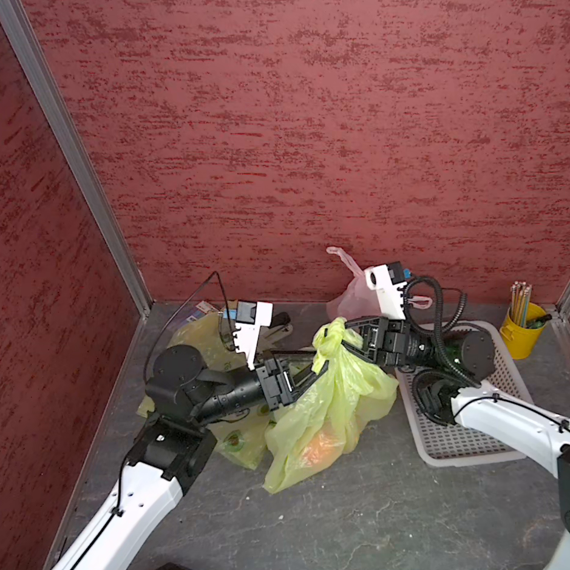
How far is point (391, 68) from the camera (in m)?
0.80
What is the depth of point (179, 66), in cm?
80.0
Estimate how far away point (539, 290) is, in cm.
122.7
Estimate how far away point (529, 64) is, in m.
0.80
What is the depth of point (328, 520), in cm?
86.5
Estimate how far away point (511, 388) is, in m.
0.97
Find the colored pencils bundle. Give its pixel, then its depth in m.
(521, 291), 1.024 m
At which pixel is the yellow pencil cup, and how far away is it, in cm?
(523, 342), 107.1 cm
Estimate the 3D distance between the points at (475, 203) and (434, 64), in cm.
32.1
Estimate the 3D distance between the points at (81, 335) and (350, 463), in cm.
65.3
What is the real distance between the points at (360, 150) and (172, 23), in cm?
39.7
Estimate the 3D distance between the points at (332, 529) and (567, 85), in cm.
95.3
